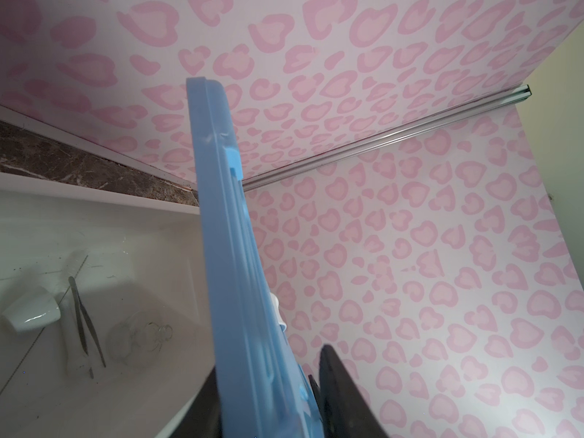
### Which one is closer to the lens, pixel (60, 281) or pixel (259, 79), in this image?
pixel (60, 281)

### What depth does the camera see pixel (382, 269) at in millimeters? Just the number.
772

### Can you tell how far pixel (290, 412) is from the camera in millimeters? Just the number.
62

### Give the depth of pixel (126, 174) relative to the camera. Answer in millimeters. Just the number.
478

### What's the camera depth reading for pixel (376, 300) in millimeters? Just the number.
770

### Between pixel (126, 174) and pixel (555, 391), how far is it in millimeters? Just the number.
1147

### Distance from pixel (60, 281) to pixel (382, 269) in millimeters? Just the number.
749

